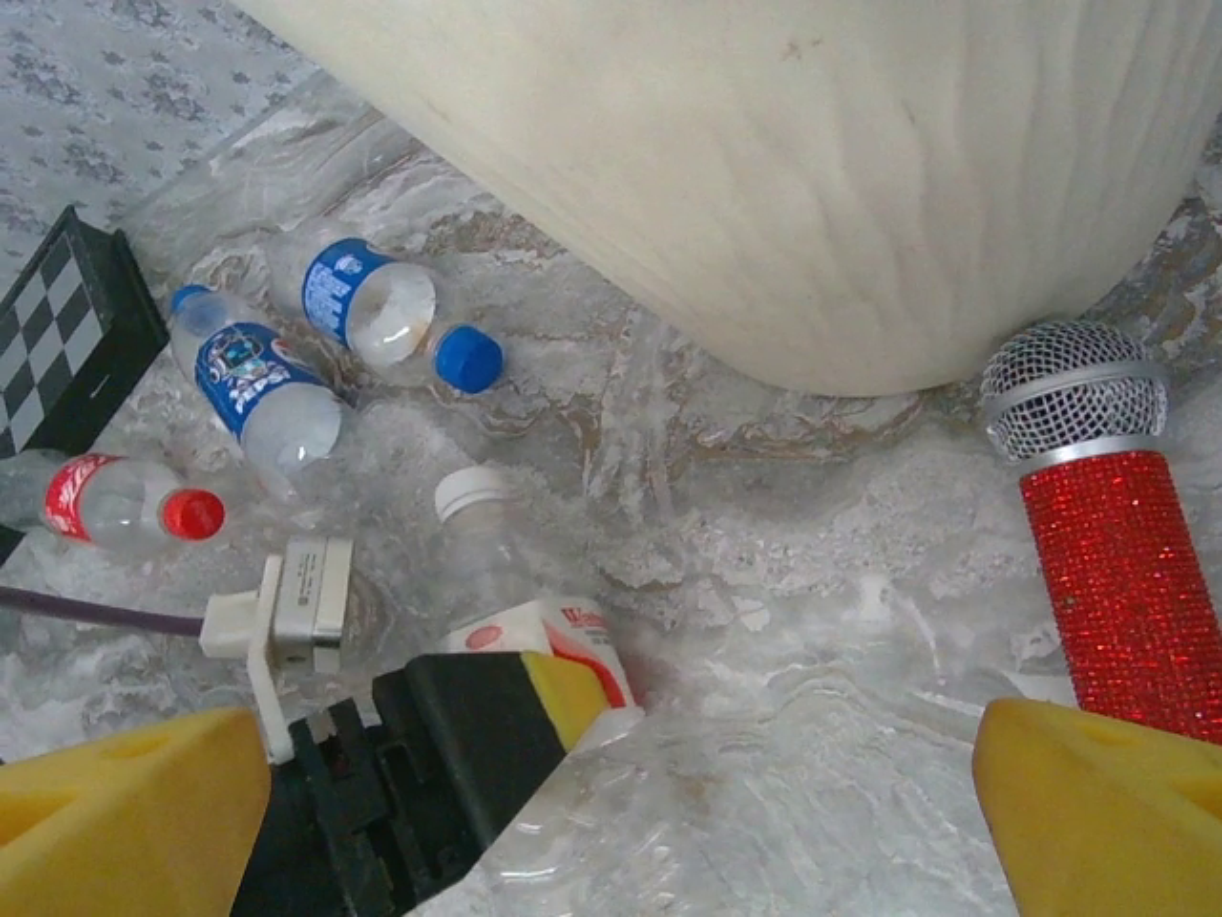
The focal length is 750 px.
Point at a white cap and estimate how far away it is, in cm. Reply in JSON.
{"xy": [472, 486], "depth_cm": 37.3}
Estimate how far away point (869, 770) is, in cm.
25.6
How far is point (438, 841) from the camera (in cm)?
20.3
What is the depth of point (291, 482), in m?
0.429
